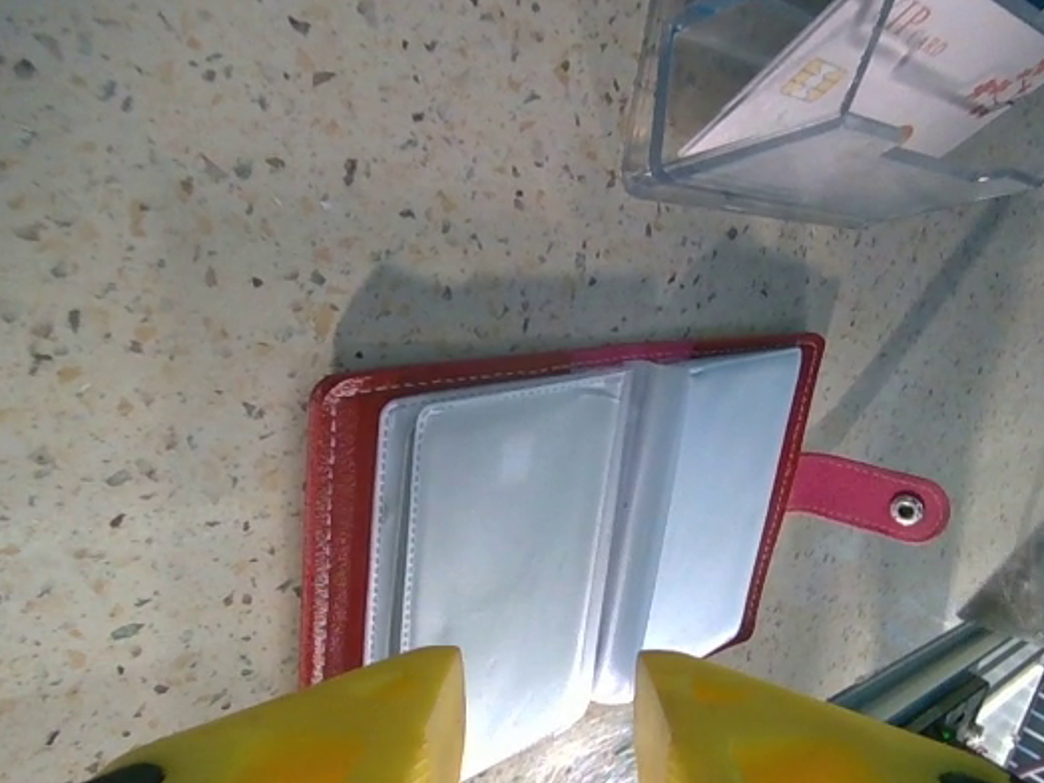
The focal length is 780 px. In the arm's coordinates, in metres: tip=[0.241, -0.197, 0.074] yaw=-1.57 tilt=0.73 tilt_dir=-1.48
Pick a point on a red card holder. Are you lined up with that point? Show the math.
Red card holder: pixel (867, 497)
Where the gripper would land if lowered vertically: (325, 504)
Offset right in the image ~ 0.170 m
Offset up in the image ~ -0.058 m
Image right, in the arm's axes = (cos(yaw), sin(yaw)) = (cos(-1.57), sin(-1.57)) = (0.001, -1.000)
Image up, in the arm's axes = (-sin(yaw), cos(yaw)) = (1.000, 0.001)
Move = offset right * image right + offset up * image up = 0.170 * (0.001, -1.000) + (-0.058) * (1.000, 0.001) = (-0.058, -0.170) m
Target = tip + move = (0.241, -0.197) + (-0.058, -0.170) = (0.183, -0.367) m
Length of the move = sqrt((-0.058)**2 + (-0.170)**2) = 0.180 m
Lined up (within 0.02 m)? 0.180 >= 0.02, so no
